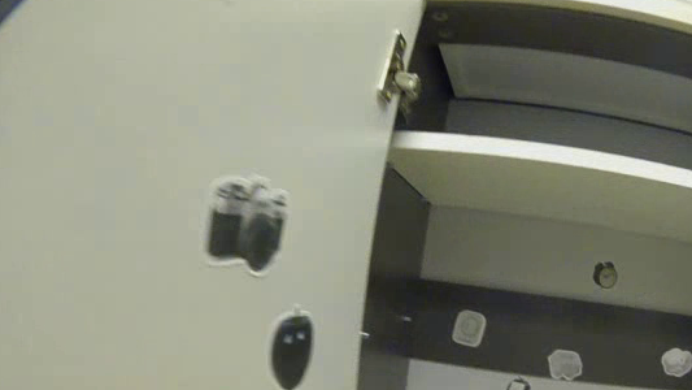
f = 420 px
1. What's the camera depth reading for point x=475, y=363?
Approximately 49.8 centimetres.
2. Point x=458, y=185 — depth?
Approximately 44.4 centimetres.
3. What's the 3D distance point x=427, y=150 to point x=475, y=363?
Approximately 35.0 centimetres.
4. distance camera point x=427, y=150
Approximately 35.6 centimetres.
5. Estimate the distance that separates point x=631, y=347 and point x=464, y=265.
Approximately 27.4 centimetres.
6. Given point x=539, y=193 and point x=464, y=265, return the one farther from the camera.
Point x=464, y=265.
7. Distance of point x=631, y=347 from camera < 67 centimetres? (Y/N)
Y.
